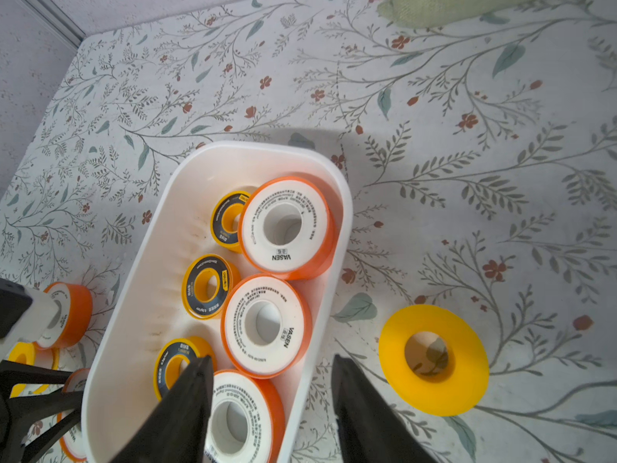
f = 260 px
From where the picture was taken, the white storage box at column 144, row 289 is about 0.23m away.
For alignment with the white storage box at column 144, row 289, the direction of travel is left.
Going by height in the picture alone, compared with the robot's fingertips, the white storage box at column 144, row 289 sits higher.
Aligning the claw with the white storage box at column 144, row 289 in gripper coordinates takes 0.12m to the left and 0.06m down.
